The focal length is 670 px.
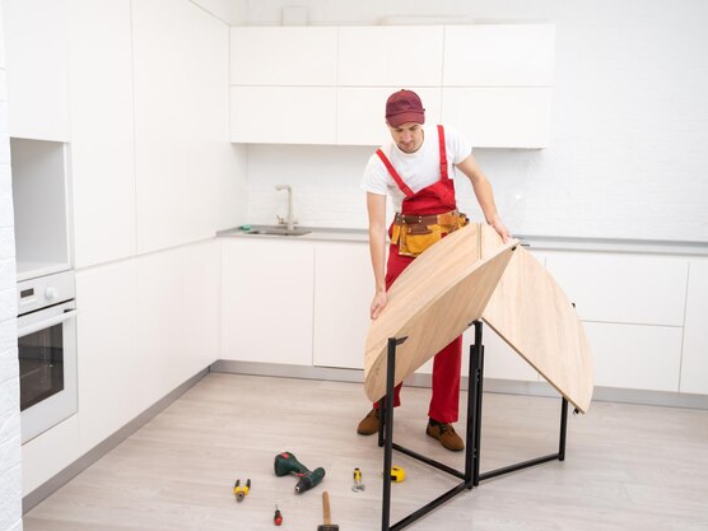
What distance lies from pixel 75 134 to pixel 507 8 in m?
2.90

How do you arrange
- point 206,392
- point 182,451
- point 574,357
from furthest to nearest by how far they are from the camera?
point 206,392, point 182,451, point 574,357

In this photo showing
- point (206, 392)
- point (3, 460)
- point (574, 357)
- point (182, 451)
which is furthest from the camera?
point (206, 392)

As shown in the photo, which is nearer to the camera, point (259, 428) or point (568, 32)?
point (259, 428)

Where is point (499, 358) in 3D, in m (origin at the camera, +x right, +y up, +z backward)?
(0.87, -0.56, -3.97)

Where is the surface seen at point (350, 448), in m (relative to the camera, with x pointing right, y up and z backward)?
(-0.01, -0.87, -3.16)

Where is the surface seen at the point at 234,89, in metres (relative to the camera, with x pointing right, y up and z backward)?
(-0.77, 1.14, -4.31)

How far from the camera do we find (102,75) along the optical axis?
2798mm

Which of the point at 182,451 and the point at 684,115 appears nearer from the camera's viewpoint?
the point at 182,451

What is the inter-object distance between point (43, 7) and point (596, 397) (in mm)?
3445

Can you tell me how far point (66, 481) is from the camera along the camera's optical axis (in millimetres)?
2759

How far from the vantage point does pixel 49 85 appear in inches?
95.6

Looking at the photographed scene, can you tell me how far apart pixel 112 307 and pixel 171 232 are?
69 centimetres

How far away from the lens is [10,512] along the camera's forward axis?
5.93 ft

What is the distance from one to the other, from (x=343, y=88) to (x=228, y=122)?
2.59ft

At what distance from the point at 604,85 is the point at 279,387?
280 cm

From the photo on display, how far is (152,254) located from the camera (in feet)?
10.9

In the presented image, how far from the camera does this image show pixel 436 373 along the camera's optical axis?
3.15 m

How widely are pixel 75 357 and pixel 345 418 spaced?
57.3 inches

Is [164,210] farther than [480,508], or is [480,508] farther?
[164,210]

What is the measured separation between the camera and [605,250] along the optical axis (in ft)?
12.5

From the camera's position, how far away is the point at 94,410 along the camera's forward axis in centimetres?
286

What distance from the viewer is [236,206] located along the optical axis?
179 inches
